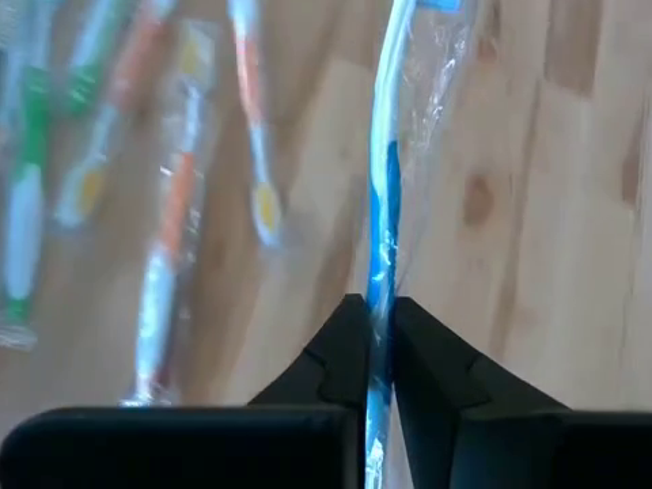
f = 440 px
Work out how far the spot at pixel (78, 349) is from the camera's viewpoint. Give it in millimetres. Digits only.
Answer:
202
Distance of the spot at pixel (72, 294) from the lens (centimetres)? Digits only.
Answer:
20.5
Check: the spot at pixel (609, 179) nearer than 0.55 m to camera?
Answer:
yes
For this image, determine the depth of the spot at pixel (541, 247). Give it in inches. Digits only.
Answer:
10.4
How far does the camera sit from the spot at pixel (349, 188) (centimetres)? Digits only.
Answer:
24.5
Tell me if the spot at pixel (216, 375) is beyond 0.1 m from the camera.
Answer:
yes
